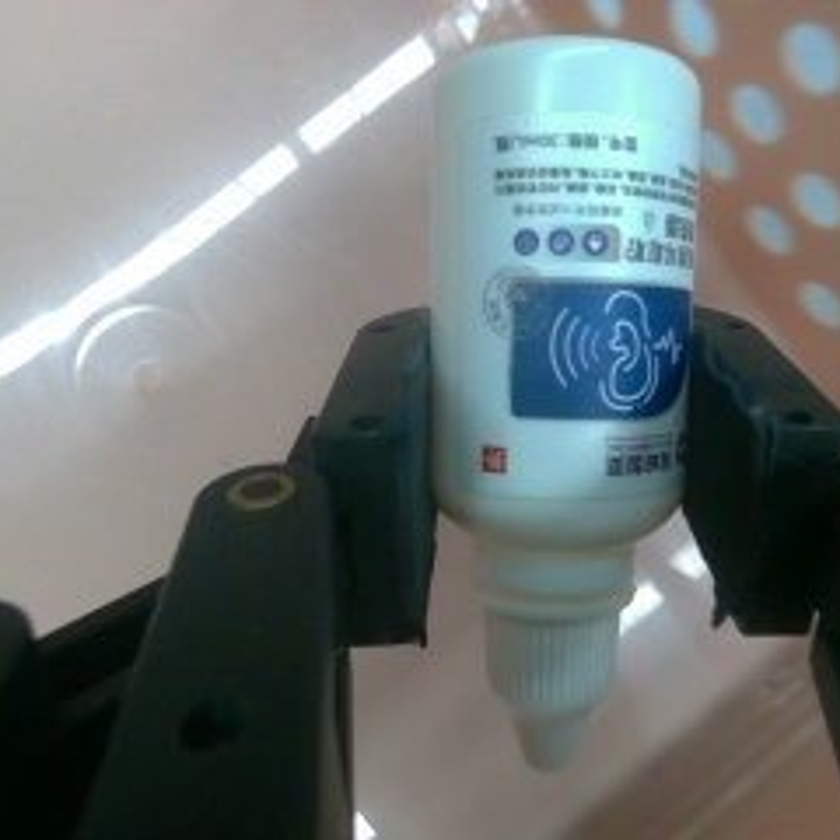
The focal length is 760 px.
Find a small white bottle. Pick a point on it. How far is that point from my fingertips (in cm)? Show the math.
Where the fingertips would meet: pixel (545, 388), depth ~ 10.8 cm
Small white bottle: pixel (568, 113), depth ~ 8.7 cm
Forward = object depth - fingertip depth = 8.7 - 10.8 = -2.1 cm
Right of the fingertips ~ 0.2 cm
Down from the fingertips ~ -3.1 cm
Straight-line distance = sqrt(forward**2 + right**2 + down**2) = sqrt((-2.1)**2 + 0.2**2 + (-3.1)**2) = 3.7 cm
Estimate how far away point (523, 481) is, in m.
0.093
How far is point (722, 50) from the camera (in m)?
0.104
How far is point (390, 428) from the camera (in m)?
0.079
